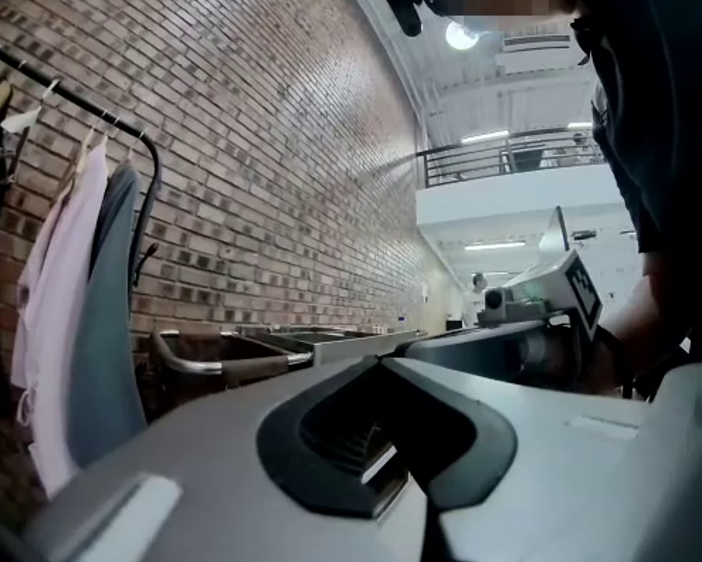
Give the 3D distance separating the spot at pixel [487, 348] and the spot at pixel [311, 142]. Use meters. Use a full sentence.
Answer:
Taking depth into account, the spot at pixel [487, 348] and the spot at pixel [311, 142] are 1.45 m apart.
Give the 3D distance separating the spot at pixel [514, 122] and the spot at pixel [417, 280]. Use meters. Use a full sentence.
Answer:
Taking depth into account, the spot at pixel [514, 122] and the spot at pixel [417, 280] are 4.61 m apart.
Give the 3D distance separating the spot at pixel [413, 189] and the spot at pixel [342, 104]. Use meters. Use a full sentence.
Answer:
Taking depth into account, the spot at pixel [413, 189] and the spot at pixel [342, 104] are 1.98 m apart.
